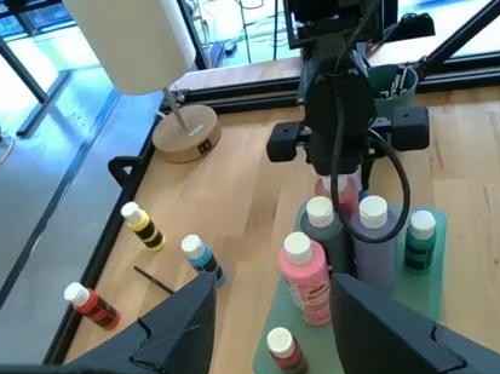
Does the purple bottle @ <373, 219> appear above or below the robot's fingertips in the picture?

above

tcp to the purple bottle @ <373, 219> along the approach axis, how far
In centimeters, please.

27.4 centimeters

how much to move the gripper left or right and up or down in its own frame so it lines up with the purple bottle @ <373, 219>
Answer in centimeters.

12.7 centimeters right; 7.7 centimeters down

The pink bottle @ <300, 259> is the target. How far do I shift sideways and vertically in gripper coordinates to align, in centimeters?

5.4 centimeters right; 11.6 centimeters down

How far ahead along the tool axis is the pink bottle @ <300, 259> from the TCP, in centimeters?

26.5 centimeters

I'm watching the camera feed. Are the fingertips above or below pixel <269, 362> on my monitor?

above

